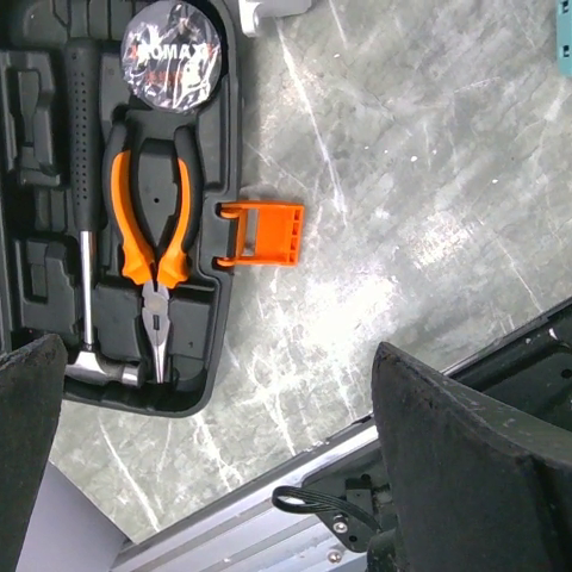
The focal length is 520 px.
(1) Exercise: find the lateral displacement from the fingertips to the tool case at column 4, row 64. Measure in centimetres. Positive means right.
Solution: -12.4
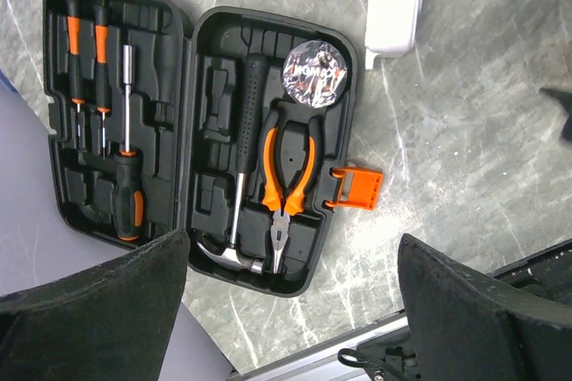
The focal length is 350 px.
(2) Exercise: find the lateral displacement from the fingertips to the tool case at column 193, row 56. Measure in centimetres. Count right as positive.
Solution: -9.3
